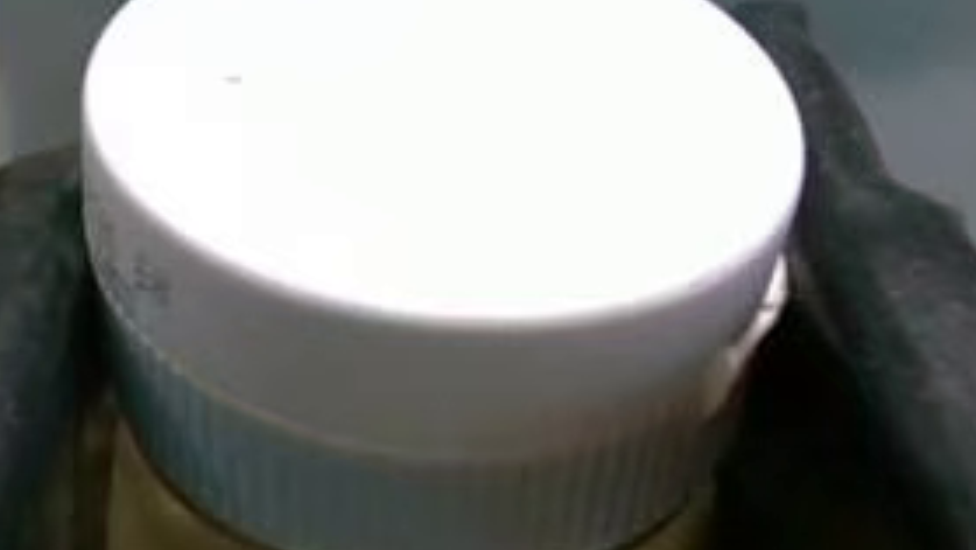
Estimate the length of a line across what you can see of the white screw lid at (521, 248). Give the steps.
True span ≈ 3.3 cm
Edge pixels: (92, 248), (778, 248)
Apparent span = 778 - 92 = 686 px
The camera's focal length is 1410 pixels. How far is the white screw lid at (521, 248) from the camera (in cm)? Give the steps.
Distance from the camera = focal length · true span / apparent span = 1410 · 3.3 / 686 = 6.8 cm
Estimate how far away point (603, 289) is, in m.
0.061
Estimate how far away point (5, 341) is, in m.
0.067
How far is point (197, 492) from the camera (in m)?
0.072
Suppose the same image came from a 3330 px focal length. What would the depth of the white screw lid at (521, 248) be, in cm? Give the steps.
Distance from the camera = focal length · true span / apparent span = 3330 · 3.3 / 686 = 16.0 cm
